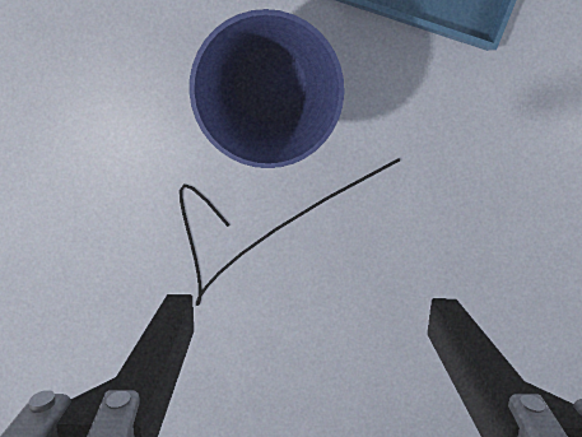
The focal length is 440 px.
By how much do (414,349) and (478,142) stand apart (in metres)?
0.209

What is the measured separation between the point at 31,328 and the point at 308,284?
10.36 inches

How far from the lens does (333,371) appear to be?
0.449 meters

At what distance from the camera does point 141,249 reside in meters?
0.401

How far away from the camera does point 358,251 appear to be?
1.337ft

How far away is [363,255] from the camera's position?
40.9 centimetres

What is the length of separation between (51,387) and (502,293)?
1.465 ft

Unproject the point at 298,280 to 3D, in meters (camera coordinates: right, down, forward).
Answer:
(0.007, 0.058, 0.416)

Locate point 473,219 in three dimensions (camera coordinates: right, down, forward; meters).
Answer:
(0.165, 0.001, 0.401)

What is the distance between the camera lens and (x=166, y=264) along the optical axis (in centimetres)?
40.6

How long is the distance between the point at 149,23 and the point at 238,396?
35.5 centimetres

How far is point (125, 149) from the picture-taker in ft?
1.217

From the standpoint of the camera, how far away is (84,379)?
444mm

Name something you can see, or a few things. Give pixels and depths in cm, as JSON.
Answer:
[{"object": "cup", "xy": [266, 88], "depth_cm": 35.4}]

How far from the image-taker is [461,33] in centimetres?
33.2
